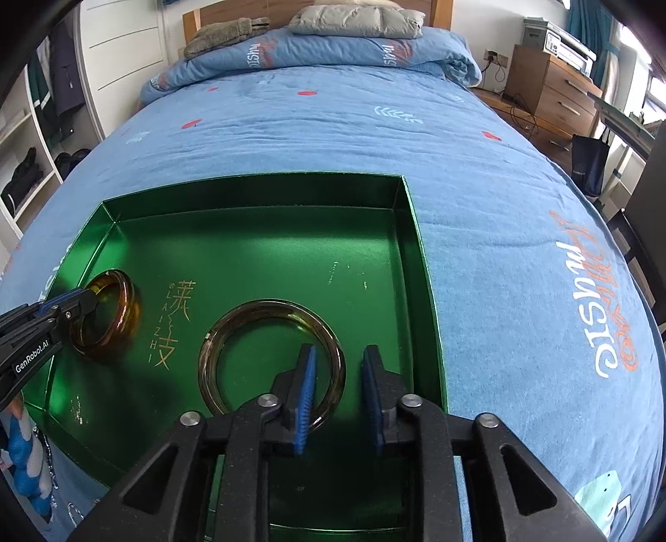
Weighing the surface at x=495, y=150 against the surface at x=535, y=212 for camera distance, the nearer is the surface at x=535, y=212.
In camera coordinates, the surface at x=328, y=227 has a depth of 18.3cm.
The distance of the surface at x=328, y=227 from the surface at x=535, y=212 is about 23.4cm.
Comparing the surface at x=208, y=151 with the surface at x=419, y=350, the object at greater depth is the surface at x=208, y=151.
Checking the surface at x=521, y=435 against the surface at x=435, y=257, the one with less depth is the surface at x=521, y=435.
